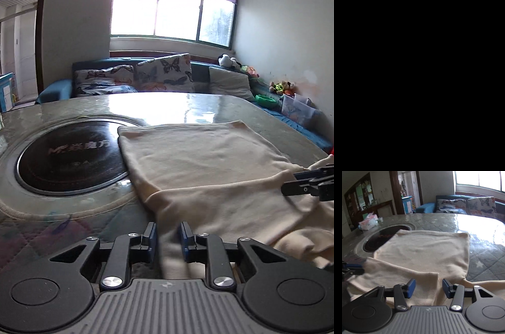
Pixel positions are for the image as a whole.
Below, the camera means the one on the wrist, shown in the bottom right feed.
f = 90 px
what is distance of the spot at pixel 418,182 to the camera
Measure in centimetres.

The camera is 170.4 cm from the spot at pixel 418,182.

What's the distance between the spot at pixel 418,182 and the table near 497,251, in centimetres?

Approximately 222.3 cm.

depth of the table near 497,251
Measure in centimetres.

20.7 cm or so.

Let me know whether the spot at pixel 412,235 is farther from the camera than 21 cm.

Yes

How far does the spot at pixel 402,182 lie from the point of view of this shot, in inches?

Looks like 114.5 in.

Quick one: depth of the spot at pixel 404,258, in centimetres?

It's roughly 23.2 cm from the lens.

